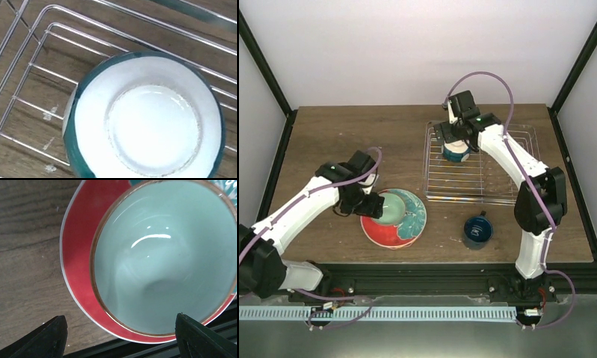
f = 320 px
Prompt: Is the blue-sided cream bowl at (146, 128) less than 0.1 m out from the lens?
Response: No

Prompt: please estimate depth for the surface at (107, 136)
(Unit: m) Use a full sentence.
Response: The camera sees the surface at (107, 136) at a depth of 0.193 m.

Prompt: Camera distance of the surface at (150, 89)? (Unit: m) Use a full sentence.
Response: In camera coordinates, the surface at (150, 89) has a depth of 0.197 m.

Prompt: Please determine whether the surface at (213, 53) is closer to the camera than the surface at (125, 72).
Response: No

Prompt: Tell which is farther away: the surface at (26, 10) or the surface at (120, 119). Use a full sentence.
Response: Depth comparison of the surface at (26, 10) and the surface at (120, 119): the farther is the surface at (26, 10).

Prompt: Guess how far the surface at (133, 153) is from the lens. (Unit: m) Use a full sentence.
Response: The estimated depth of the surface at (133, 153) from the camera is 0.191 m.

